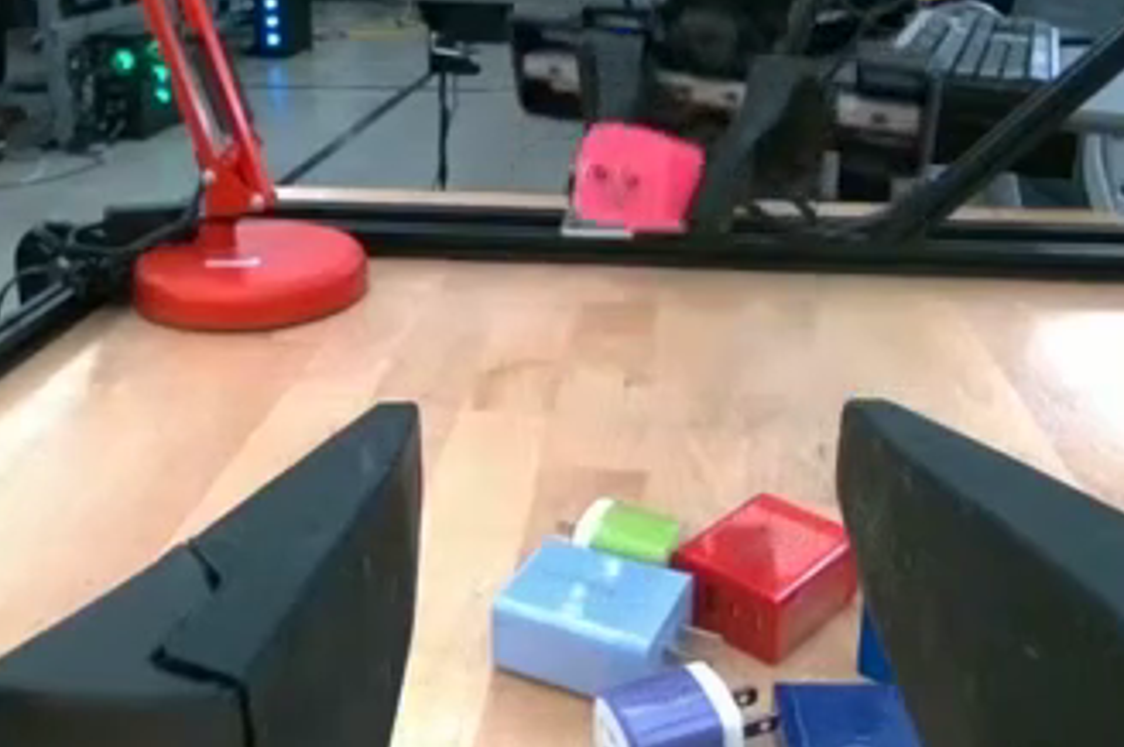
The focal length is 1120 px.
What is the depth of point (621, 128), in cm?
43.9
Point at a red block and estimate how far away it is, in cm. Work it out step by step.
Pixel: (769, 560)
Edge pixels: (728, 514), (810, 636)
Span in pixels = √((810 − 728)² + (636 − 514)²) = 147 px
Physical span ≈ 5.0 cm
Distance from the camera = focal length × physical span / span in pixels = 1120 × 5.0 / 147 = 38.1 cm
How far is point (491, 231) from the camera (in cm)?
78.5
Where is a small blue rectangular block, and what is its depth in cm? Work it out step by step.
Pixel: (594, 608)
Edge pixels: (500, 596), (674, 645)
Span in pixels = √((674 − 500)² + (645 − 596)²) = 181 px
Physical span ≈ 5.9 cm
Distance from the camera = focal length × physical span / span in pixels = 1120 × 5.9 / 181 = 36.5 cm
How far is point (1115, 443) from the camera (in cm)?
51.5
